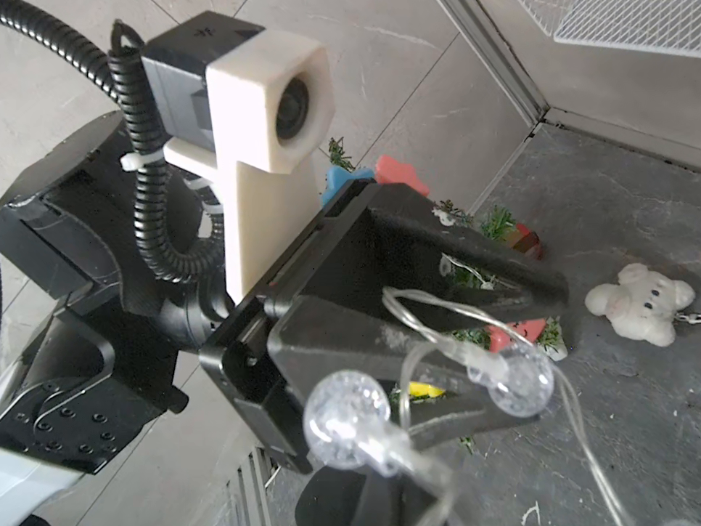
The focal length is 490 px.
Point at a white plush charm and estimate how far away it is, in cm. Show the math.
Pixel: (640, 303)
Endpoints: (621, 336), (652, 271)
Size in pixels = √((652 - 621)² + (336 - 271)²) = 72 px
True size ≈ 7.0 cm
Depth = focal length × true size / size in pixels = 490 × 7.0 / 72 = 47.6 cm
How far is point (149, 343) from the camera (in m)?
0.223
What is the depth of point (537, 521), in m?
0.476
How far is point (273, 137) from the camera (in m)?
0.132
